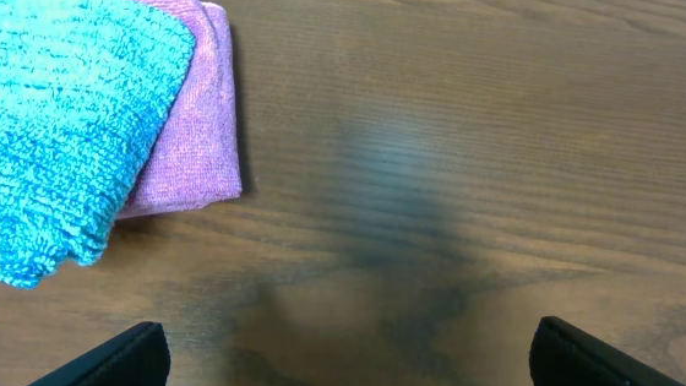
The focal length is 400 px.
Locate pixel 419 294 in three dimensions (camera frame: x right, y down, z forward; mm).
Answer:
(35, 46, 179)

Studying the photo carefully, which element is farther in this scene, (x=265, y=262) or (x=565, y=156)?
(x=565, y=156)

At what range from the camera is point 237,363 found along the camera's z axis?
16.0 centimetres

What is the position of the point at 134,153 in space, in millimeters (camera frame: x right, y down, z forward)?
(-81, -15, 153)

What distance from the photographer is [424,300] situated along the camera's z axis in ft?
0.584

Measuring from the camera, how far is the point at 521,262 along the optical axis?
0.626ft

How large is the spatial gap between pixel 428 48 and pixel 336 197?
0.404 ft

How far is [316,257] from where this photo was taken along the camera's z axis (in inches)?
7.21

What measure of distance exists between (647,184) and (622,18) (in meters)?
0.142

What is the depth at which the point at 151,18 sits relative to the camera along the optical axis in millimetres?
179

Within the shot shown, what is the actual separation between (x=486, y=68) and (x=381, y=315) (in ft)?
0.556

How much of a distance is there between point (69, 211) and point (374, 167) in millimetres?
134

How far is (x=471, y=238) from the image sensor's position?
0.194 m

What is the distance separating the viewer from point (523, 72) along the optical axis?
0.251 metres

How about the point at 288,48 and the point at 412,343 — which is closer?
the point at 412,343

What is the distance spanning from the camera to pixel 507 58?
0.256 m

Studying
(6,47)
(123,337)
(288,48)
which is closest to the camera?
(123,337)

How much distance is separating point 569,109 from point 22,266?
27.4 cm

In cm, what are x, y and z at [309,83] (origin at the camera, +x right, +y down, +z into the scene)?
(-1.9, -6.3, 23.1)

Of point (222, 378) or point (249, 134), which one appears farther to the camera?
point (249, 134)

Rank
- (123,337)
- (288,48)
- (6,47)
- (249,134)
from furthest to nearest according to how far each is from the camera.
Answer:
(288,48), (249,134), (6,47), (123,337)

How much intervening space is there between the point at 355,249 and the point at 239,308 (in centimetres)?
5.8

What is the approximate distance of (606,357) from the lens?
69 millimetres
